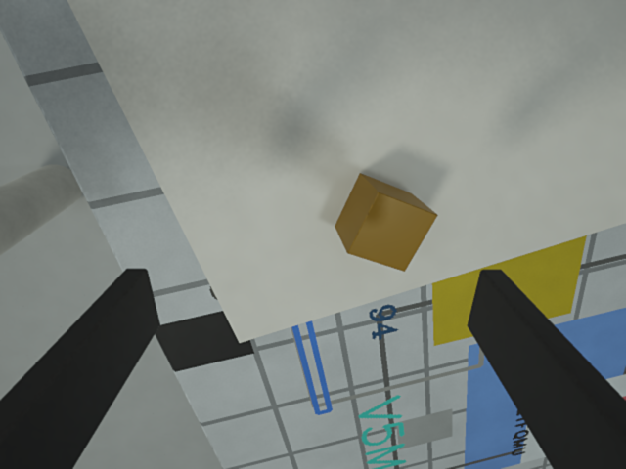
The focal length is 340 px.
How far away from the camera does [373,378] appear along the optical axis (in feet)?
0.747

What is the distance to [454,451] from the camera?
0.277 meters

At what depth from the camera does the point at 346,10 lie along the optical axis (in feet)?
0.441

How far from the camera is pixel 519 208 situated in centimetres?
18.4

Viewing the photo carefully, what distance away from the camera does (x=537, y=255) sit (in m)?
0.202

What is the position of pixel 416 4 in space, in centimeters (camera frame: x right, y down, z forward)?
(4.1, -9.1, 13.7)

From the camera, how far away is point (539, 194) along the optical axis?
182mm

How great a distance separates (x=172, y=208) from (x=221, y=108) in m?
0.051

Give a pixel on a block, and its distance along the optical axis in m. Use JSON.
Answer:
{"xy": [383, 223], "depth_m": 0.143}

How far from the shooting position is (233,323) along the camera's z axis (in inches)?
7.52

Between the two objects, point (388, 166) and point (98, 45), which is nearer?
point (98, 45)

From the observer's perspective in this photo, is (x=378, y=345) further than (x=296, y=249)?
Yes

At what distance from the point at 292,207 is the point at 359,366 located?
4.69 inches

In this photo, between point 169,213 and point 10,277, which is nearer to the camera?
point 169,213

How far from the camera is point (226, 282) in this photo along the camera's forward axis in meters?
0.179

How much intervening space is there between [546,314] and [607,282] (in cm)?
4.2

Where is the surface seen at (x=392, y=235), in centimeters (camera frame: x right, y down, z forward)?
(3.4, 0.1, 14.7)

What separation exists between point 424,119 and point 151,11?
118mm
